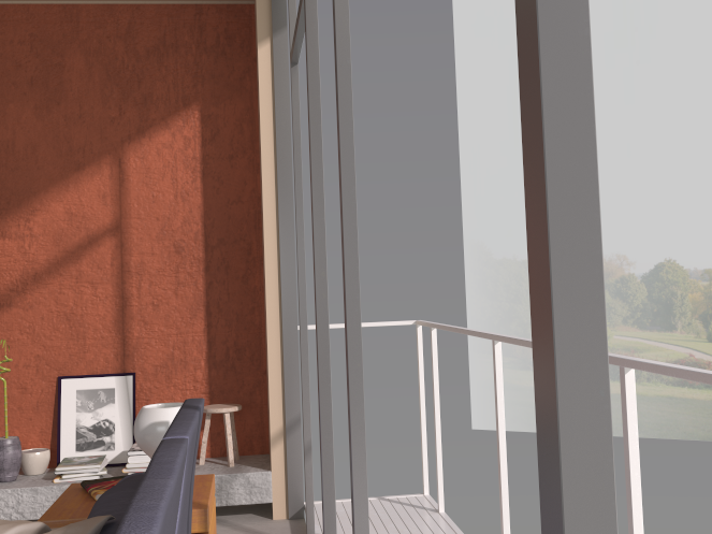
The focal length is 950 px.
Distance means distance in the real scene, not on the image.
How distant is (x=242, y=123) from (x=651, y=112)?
16.9m

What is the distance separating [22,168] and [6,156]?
0.12 metres

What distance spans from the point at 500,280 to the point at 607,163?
3.80m

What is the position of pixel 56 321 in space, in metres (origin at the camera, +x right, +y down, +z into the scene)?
(-1.84, 0.33, 5.92)

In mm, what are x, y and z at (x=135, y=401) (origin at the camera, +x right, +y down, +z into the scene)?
(-1359, 827, 5964)

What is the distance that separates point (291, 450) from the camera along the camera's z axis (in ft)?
17.9

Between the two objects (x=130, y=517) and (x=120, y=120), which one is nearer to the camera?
(x=130, y=517)

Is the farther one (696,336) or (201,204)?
(696,336)

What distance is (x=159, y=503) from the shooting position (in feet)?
5.44

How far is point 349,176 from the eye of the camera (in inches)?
91.6

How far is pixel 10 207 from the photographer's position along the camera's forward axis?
233 inches

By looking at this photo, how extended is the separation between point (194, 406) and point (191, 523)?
0.46 metres

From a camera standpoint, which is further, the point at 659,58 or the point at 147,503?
the point at 659,58

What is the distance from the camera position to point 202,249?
19.8 feet

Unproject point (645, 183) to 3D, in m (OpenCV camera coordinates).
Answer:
(6.50, -1.88, 21.13)

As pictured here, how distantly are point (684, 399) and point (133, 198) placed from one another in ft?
56.9

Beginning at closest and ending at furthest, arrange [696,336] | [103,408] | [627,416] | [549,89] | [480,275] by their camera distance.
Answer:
1. [549,89]
2. [627,416]
3. [103,408]
4. [696,336]
5. [480,275]

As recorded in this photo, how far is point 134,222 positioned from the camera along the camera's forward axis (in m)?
5.98

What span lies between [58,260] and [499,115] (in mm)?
18323

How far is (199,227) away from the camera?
6027 millimetres

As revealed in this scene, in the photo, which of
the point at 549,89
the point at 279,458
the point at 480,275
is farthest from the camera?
the point at 480,275

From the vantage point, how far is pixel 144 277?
5985 mm

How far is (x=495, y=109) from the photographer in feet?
75.8
